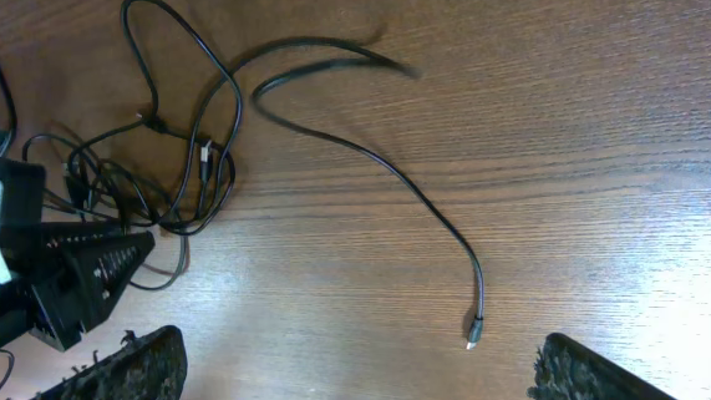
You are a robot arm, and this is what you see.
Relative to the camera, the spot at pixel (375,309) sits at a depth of 0.313 m.
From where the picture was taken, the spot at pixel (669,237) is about 0.222 m away.
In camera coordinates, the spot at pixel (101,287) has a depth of 0.302 m.
